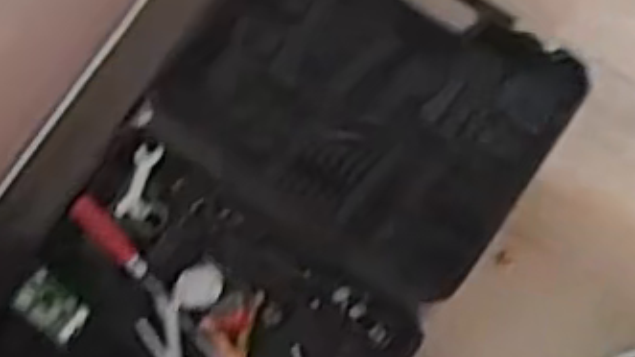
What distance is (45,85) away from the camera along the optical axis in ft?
4.147

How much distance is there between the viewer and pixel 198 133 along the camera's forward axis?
1.218 meters

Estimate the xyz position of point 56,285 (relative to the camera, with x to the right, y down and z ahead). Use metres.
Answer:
(-0.278, 0.114, 1.171)

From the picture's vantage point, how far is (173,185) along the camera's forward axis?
1215 mm

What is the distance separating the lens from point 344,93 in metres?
1.234

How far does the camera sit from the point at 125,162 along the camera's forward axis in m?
1.209

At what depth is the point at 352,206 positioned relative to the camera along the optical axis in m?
1.223

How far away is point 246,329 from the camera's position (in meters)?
1.194

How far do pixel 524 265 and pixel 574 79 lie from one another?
0.725 ft

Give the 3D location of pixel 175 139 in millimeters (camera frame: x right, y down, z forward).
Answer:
(-156, -43, 1215)

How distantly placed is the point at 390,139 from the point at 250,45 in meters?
0.188

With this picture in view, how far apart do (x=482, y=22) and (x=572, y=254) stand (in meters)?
0.283

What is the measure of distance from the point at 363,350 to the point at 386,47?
341 mm

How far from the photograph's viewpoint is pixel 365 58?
1.239 metres

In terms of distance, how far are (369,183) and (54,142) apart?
0.363 m

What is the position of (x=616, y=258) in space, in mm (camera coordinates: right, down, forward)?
(336, 89, 1218)

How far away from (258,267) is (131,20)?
0.338m

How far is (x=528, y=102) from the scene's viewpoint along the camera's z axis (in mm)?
1243
